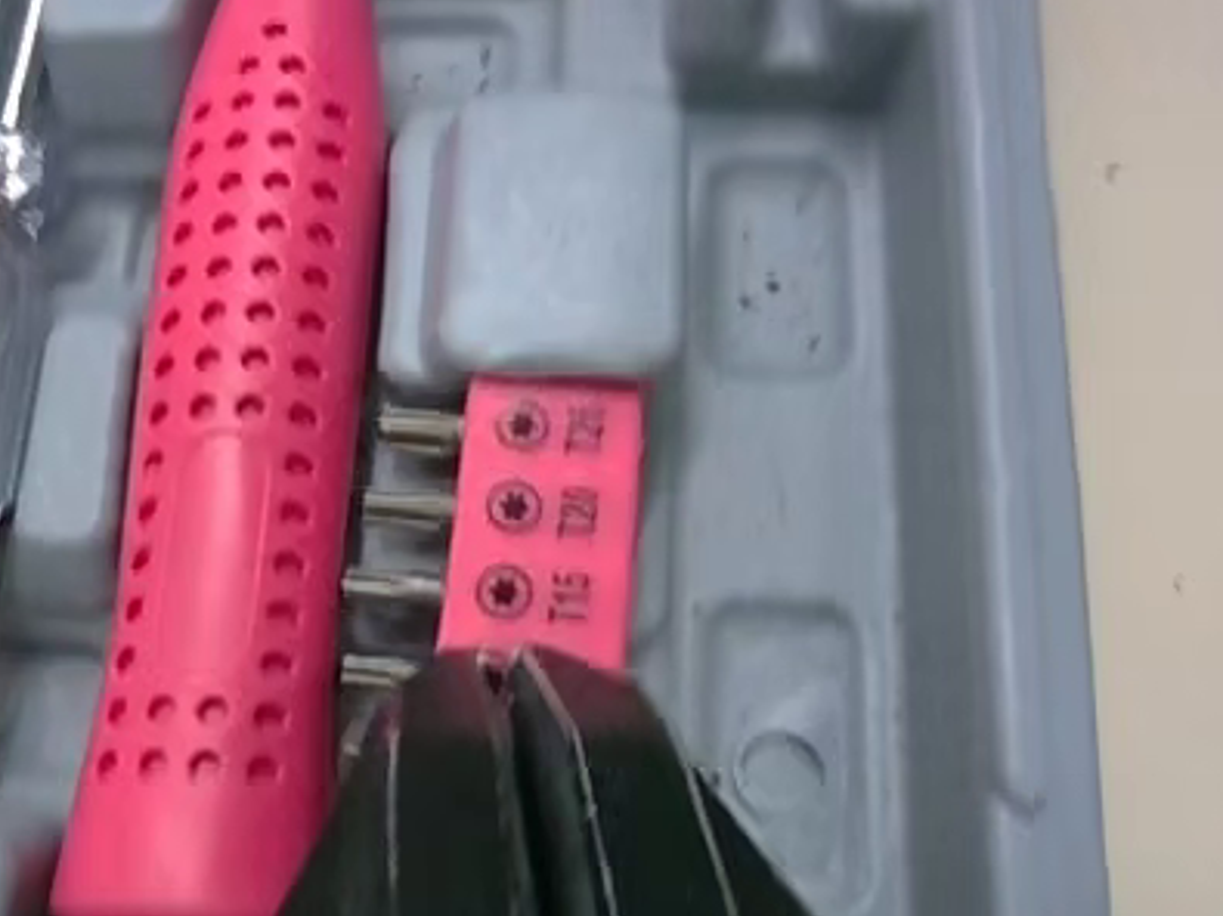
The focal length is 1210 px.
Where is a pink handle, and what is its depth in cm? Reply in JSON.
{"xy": [208, 772], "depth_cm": 10.2}
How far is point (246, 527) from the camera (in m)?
0.107
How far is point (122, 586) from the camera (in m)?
0.110
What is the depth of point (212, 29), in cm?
12.6
